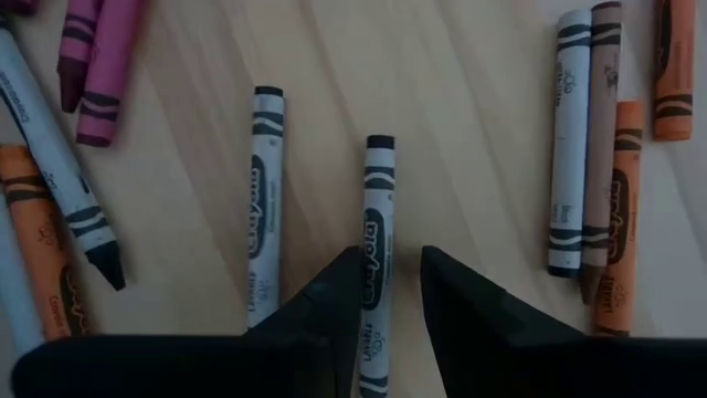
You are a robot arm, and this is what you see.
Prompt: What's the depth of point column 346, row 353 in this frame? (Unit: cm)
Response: About 7.2cm.

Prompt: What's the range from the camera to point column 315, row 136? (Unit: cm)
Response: About 10.2cm.

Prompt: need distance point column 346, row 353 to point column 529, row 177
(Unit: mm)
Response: About 74mm.

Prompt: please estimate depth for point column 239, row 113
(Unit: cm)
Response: About 10.0cm.

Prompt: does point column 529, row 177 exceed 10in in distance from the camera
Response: No.

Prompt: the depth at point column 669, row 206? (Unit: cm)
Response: About 11.1cm.

